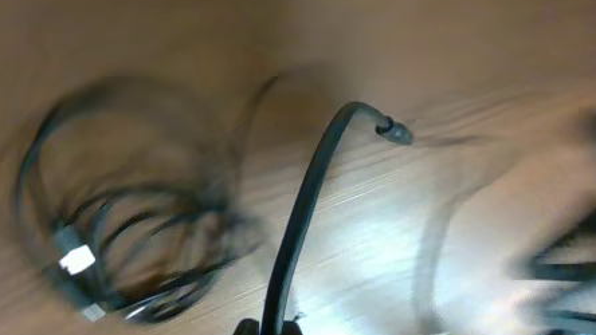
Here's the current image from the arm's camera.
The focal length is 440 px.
what's the real distance the point at (255, 3) to the point at (513, 103)
I need it in meters. Number only.

0.322

What distance is the point at (40, 136) from the camera at? I need it in meters. Number only.

0.253

If I'm looking through this camera, how far away is the point at (444, 97)? I need it in meters. Number only.

0.434

Estimate the distance from the camera to the point at (239, 95). I need it in meters. Number only.

0.318

Tell me whether the point at (513, 103) is closer to the camera than the point at (255, 3). Yes or no?

no

which one is more distant the point at (580, 322) or the point at (522, 186)

point at (522, 186)

